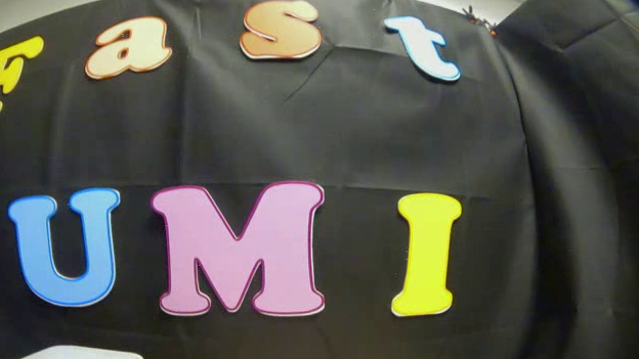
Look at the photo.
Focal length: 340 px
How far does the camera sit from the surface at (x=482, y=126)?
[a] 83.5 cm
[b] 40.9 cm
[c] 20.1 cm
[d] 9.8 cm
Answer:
[a]
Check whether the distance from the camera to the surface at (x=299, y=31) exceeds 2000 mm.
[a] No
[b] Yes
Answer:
[a]
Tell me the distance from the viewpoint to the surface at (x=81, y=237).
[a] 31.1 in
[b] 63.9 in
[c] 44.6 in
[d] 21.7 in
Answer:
[d]
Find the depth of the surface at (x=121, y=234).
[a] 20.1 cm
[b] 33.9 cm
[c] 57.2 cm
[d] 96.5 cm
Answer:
[c]
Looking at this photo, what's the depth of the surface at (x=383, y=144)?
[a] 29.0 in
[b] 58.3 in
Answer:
[a]
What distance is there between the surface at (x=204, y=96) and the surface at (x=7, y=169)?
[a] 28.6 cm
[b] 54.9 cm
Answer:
[b]
